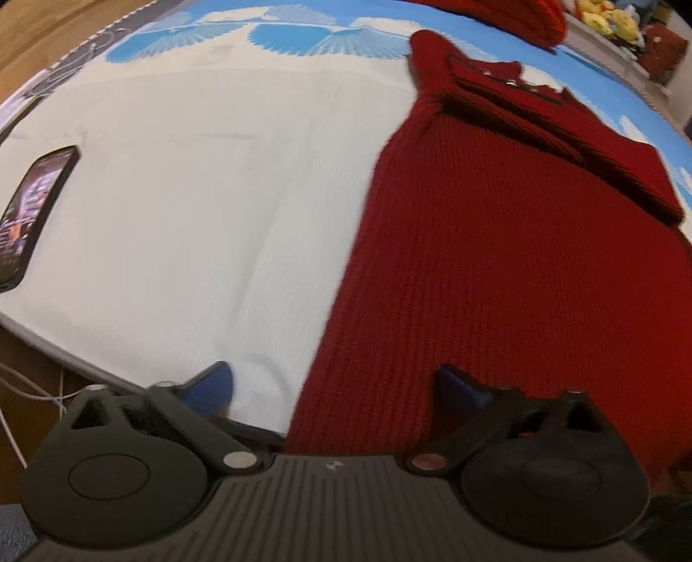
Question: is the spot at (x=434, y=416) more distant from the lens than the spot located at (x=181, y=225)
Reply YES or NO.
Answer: NO

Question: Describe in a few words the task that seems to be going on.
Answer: folding a red knitted garment

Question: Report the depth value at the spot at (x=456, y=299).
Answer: 6.9 in

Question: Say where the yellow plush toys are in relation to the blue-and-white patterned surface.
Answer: behind it, at the far right

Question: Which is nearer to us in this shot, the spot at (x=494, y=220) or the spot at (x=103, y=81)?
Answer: the spot at (x=494, y=220)

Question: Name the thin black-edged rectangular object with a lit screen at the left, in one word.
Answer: phone

